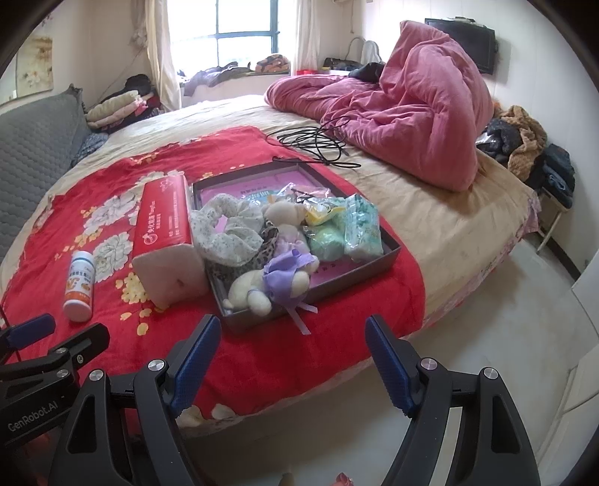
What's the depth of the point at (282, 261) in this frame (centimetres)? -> roughly 20.3 cm
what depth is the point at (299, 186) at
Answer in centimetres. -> roughly 39.3 cm
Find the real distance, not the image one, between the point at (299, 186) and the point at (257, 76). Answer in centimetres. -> roughly 297.8 cm
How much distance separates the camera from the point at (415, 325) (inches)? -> roughly 10.7 in
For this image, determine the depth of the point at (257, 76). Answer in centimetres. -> roughly 231.7 cm
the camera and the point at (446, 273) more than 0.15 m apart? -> yes
